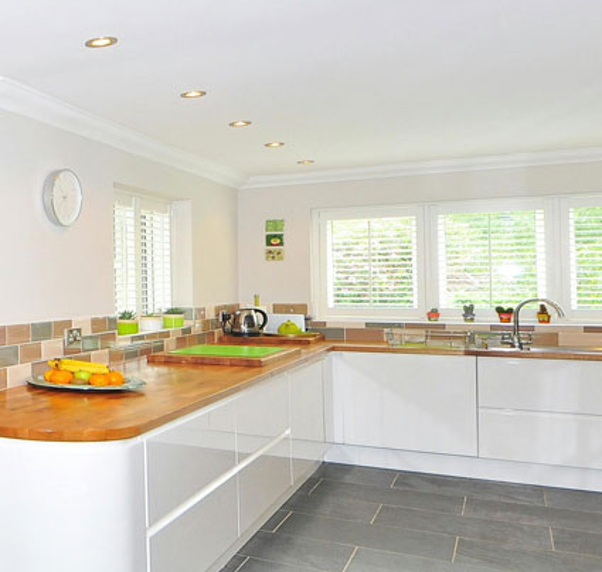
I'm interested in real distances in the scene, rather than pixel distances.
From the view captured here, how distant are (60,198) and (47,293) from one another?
47 centimetres

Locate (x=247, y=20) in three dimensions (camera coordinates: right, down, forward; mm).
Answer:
(-178, -887, 2107)

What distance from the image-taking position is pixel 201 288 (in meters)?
4.44

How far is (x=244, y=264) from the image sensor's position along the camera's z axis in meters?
5.03

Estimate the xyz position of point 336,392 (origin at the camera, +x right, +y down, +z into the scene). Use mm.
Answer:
(245, 734, 4180)

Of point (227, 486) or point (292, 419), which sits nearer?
point (227, 486)

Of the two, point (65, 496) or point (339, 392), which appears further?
point (339, 392)

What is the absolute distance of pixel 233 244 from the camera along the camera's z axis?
4.97m

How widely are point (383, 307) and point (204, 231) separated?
4.75ft

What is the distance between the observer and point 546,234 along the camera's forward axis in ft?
14.0

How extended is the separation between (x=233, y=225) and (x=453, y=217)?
5.67 feet

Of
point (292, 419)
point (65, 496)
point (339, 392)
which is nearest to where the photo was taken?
point (65, 496)

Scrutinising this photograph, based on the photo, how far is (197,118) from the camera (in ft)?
10.8

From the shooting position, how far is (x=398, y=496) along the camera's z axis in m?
3.60

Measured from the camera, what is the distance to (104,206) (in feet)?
11.2

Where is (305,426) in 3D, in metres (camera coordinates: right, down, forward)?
(0.03, 0.85, 3.68)

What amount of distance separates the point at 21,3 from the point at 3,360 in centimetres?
147

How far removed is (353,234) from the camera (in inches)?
189

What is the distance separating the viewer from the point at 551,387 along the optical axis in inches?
144

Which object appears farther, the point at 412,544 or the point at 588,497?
the point at 588,497

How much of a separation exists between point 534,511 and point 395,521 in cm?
81

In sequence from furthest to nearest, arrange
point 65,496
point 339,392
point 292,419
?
point 339,392
point 292,419
point 65,496

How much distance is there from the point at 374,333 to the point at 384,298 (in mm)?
281
